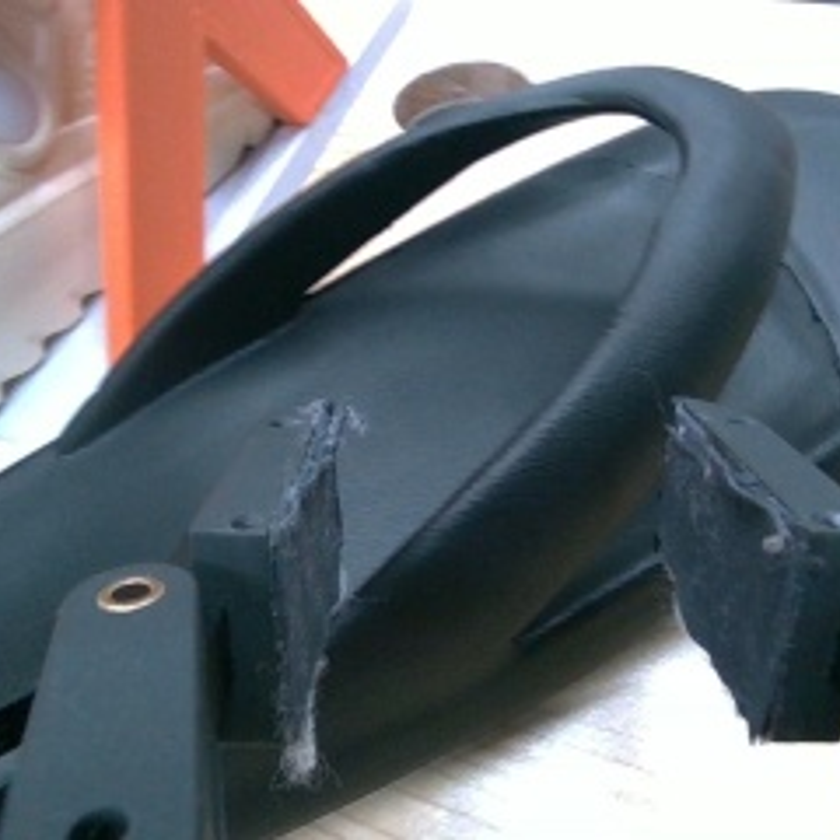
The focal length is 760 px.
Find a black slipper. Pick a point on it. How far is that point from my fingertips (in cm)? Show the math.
Where the fingertips would meet: at (499, 463), depth ≈ 11.2 cm
Black slipper: at (505, 344), depth ≈ 15.9 cm
Ahead = object depth - fingertip depth = 15.9 - 11.2 = 4.7 cm
Right of the fingertips ≈ 0.5 cm
Down from the fingertips ≈ -2.2 cm
Distance = √(ahead² + right² + down²) = √(4.7² + 0.5² + (-2.2)²) = 5.2 cm
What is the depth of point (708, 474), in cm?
8.7
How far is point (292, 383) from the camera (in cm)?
16.2
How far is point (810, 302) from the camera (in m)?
0.161
